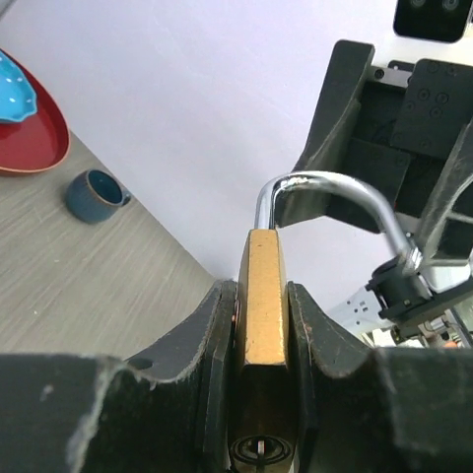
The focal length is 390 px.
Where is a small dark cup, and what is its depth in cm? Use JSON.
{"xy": [96, 196], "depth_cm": 63.1}
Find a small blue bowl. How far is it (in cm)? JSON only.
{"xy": [8, 102], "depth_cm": 64.7}
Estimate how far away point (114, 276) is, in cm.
65.4
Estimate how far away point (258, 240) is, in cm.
12.3
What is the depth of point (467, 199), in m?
0.20
